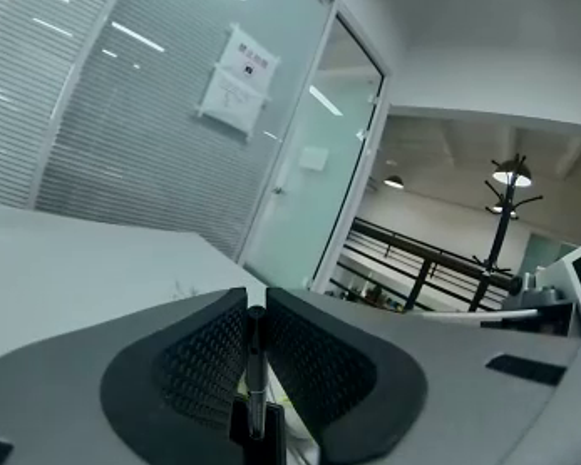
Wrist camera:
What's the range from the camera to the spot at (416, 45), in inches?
78.1 inches

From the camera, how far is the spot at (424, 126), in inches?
159.6 inches

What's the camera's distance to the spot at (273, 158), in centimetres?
140.8 centimetres

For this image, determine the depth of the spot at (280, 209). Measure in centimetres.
242.3 centimetres

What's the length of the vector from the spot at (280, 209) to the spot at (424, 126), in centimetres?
341.1 centimetres

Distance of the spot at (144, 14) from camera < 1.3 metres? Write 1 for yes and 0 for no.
1

